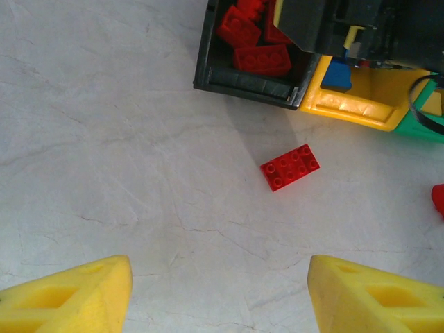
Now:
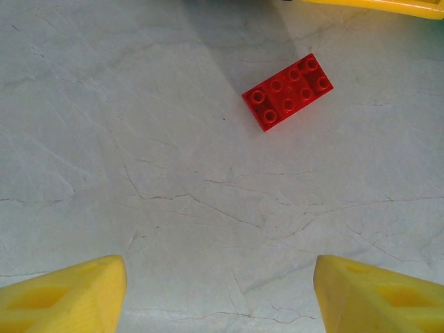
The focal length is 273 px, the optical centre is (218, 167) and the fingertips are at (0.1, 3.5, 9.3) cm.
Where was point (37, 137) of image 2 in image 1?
[119, 178]
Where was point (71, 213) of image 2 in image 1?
[134, 234]
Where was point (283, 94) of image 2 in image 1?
[287, 168]
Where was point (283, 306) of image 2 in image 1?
[278, 323]
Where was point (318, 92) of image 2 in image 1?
[309, 169]
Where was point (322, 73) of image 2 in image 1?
[313, 157]
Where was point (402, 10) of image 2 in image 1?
[363, 124]
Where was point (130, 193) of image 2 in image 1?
[176, 225]
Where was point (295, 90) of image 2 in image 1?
[295, 166]
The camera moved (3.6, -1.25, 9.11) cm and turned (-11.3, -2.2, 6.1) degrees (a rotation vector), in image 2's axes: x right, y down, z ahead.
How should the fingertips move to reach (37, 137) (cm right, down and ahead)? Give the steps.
In image 1: (119, 178)
Lens distortion: small
Corrected for the turn = (119, 178) rotated by (11.3, 2.2, -6.1) degrees = (129, 134)
Parallax in x = 129 − 37 = 92 px
Pixels from centre = 129 − 218 = -89 px
Depth = (focal length × move right − pixels from centre × move ahead) ÷ parallax = (273 × 3.6 − (-89) × 9.11) ÷ 92 = (982.8 − (-810.79)) ÷ 92 = 1793.59 ÷ 92 = 19.5 cm
Right of the camera = (x − centre x) × depth ÷ focal length = (37 − 218) × 19.5 ÷ 273 = -12.9 cm
Down from the camera = (y − centre y) × depth ÷ focal length = (137 − 167) × 19.5 ÷ 273 = -2.1 cm
From the fingertips = (right, down, depth) − fingertips = (-12.9, -2.1, 19.5) − (0.1, 3.5, 9.3) = (-13.0, -5.6, 10.2) cm
Is that point where the fingertips would close? no
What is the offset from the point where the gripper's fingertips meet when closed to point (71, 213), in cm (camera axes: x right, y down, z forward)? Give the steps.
In image 1: (134, 234)
Lens distortion: small
Corrected for the turn = (134, 234) rotated by (11.3, 2.2, -6.1) degrees = (152, 186)
Parallax in x = 152 − 71 = 81 px
Pixels from centre = 152 − 218 = -66 px
Depth = (focal length × move right − pixels from centre × move ahead) ÷ parallax = (273 × 3.6 − (-66) × 9.11) ÷ 81 = (982.8 − (-601.26)) ÷ 81 = 1584.06 ÷ 81 = 19.6 cm
Right of the camera = (x − centre x) × depth ÷ focal length = (71 − 218) × 19.6 ÷ 273 = -10.6 cm
Down from the camera = (y − centre y) × depth ÷ focal length = (213 − 167) × 19.6 ÷ 273 = 3.3 cm
From the fingertips = (right, down, depth) − fingertips = (-10.6, 3.3, 19.6) − (0.1, 3.5, 9.3) = (-10.7, -0.2, 10.3) cm
Is that point where the fingertips would close? no
